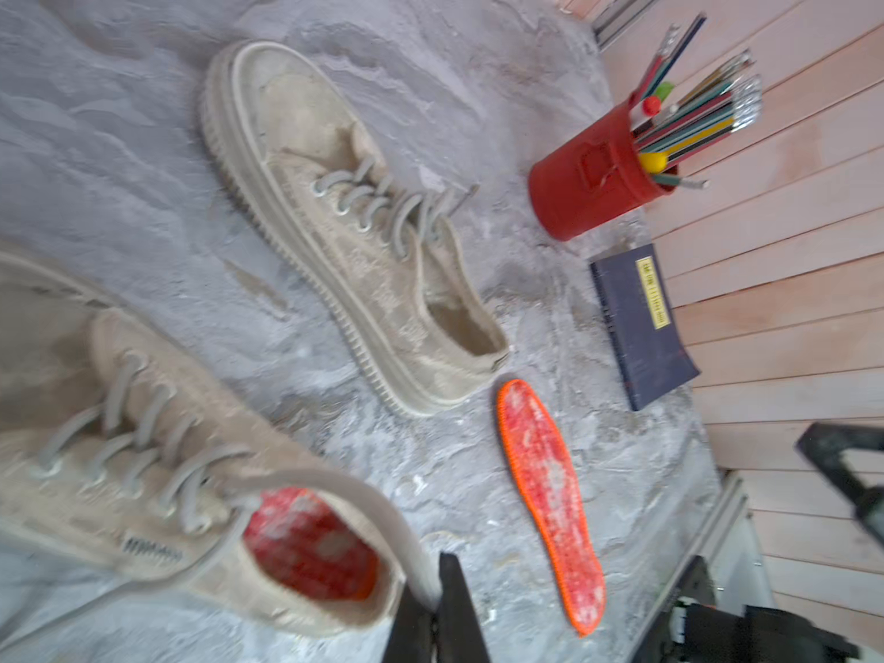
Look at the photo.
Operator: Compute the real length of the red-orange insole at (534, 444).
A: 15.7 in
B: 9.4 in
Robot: B
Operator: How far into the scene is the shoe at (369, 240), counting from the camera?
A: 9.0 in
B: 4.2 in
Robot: A
